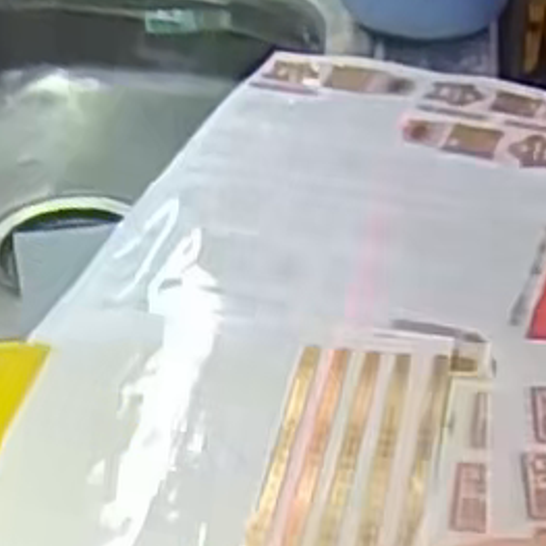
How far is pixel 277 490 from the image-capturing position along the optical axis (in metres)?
0.442

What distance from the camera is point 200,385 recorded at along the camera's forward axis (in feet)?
1.582

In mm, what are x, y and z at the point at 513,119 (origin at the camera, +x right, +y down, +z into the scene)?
(130, -83, 675)

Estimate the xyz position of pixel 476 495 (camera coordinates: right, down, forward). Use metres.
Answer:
(0.070, 0.076, 0.429)

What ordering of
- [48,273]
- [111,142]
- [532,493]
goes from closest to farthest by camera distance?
1. [532,493]
2. [48,273]
3. [111,142]

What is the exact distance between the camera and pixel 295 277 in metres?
0.552

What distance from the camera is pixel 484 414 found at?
0.459 metres

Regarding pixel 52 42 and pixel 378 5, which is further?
pixel 52 42

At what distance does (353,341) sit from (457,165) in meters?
0.155

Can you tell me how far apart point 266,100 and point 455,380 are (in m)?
0.267

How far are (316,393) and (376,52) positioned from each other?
1.074 ft

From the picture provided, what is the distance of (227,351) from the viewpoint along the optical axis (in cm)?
50.5

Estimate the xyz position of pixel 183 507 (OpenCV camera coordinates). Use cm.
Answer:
(-3.0, 8.0, 43.5)

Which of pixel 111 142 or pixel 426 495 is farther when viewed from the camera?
pixel 111 142

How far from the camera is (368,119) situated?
675 millimetres

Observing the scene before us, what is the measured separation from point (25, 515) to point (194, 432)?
6.5cm

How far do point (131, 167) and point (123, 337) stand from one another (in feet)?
0.912

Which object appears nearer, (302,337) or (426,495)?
(426,495)

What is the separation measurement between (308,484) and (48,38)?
522mm

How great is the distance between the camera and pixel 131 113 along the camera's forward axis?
31.81 inches

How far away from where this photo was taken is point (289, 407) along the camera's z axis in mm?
481

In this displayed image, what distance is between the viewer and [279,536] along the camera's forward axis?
1.387ft

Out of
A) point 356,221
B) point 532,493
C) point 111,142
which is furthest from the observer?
point 111,142
